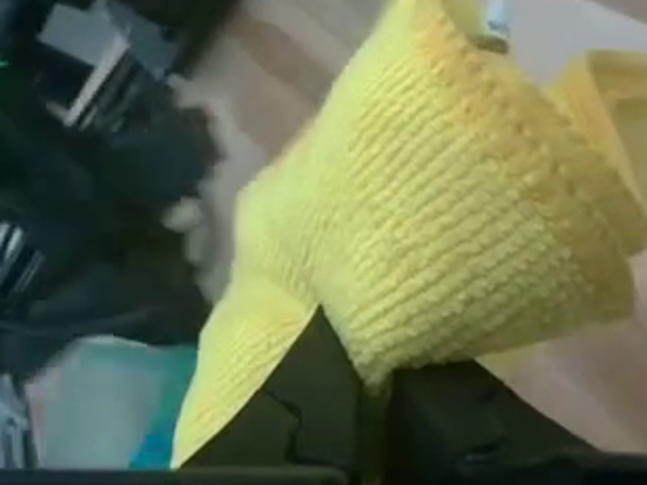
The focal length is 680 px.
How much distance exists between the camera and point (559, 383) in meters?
0.278

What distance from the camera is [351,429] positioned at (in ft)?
0.220

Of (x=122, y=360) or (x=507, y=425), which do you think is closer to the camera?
(x=507, y=425)

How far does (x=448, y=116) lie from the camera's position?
0.288ft

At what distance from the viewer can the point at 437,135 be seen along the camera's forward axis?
8.8cm

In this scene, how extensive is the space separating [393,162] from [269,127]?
381 millimetres

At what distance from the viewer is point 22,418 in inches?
23.07

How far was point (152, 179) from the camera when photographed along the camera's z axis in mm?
336

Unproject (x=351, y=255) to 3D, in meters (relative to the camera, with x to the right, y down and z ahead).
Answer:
(0.004, 0.002, 0.095)

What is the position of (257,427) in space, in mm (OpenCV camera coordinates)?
(-6, 18, 66)

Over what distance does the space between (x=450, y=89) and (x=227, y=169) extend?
40.6 cm

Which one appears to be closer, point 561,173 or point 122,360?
point 561,173

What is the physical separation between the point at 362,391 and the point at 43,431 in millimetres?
549

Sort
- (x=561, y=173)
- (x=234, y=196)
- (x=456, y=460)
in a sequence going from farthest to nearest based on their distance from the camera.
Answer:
(x=234, y=196)
(x=561, y=173)
(x=456, y=460)

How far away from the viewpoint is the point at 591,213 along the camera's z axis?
3.31 inches

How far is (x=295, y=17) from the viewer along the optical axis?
0.481m

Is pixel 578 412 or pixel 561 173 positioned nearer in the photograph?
pixel 561 173

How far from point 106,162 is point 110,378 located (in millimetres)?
237

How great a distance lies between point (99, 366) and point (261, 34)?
285 mm

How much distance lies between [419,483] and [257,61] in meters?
0.459

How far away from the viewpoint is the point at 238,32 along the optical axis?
1.742 feet

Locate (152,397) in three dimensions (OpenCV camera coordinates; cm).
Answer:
(-11.7, 10.5, 46.3)

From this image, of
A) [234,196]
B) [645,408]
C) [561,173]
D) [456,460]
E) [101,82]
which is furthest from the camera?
[101,82]
